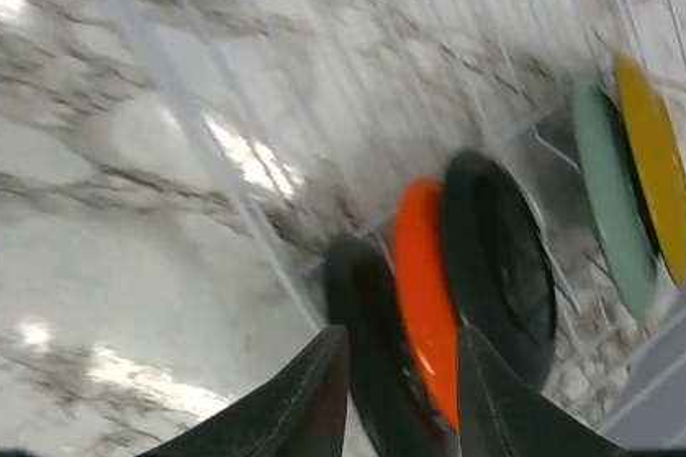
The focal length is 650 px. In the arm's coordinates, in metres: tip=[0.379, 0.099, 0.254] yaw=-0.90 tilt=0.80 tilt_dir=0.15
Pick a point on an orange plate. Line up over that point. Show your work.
Orange plate: pixel (431, 325)
Where the gripper would land: (223, 217)
Error right in the image ~ 0.070 m
Error up in the image ~ -0.042 m
Image right, in the arm's axes = (cos(yaw), sin(yaw)) = (cos(-0.90), sin(-0.90)) = (0.622, -0.783)
Image up, in the arm's axes = (-sin(yaw), cos(yaw)) = (0.783, 0.622)
Move = error right * image right + error up * image up = 0.070 * (0.622, -0.783) + (-0.042) * (0.783, 0.622) = (0.011, -0.081) m
New position = tip + move = (0.379, 0.099) + (0.011, -0.081) = (0.390, 0.018) m
Length of the move = sqrt(0.011**2 + (-0.081)**2) = 0.082 m
Lined up already (within 0.02 m)? 0.082 >= 0.02, so no
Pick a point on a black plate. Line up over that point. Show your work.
Black plate: pixel (416, 449)
Where the gripper would land: (223, 217)
Error right in the image ~ 0.057 m
Error up in the image ~ -0.095 m
Image right, in the arm's axes = (cos(yaw), sin(yaw)) = (cos(-0.90), sin(-0.90)) = (0.622, -0.783)
Image up, in the arm's axes = (-sin(yaw), cos(yaw)) = (0.783, 0.622)
Move = error right * image right + error up * image up = 0.057 * (0.622, -0.783) + (-0.095) * (0.783, 0.622) = (-0.039, -0.104) m
New position = tip + move = (0.379, 0.099) + (-0.039, -0.104) = (0.340, -0.005) m
Length of the move = sqrt((-0.039)**2 + (-0.104)**2) = 0.111 m
Lined up already (within 0.02 m)? 0.111 >= 0.02, so no
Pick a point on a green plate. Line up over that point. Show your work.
Green plate: pixel (616, 207)
Where the gripper would land: (223, 217)
Error right in the image ~ 0.179 m
Error up in the image ~ 0.006 m
Image right, in the arm's axes = (cos(yaw), sin(yaw)) = (cos(-0.90), sin(-0.90)) = (0.622, -0.783)
Image up, in the arm's axes = (-sin(yaw), cos(yaw)) = (0.783, 0.622)
Move = error right * image right + error up * image up = 0.179 * (0.622, -0.783) + 0.006 * (0.783, 0.622) = (0.116, -0.136) m
New position = tip + move = (0.379, 0.099) + (0.116, -0.136) = (0.495, -0.037) m
Length of the move = sqrt(0.116**2 + (-0.136)**2) = 0.179 m
Lined up already (within 0.02 m)? 0.179 >= 0.02, so no
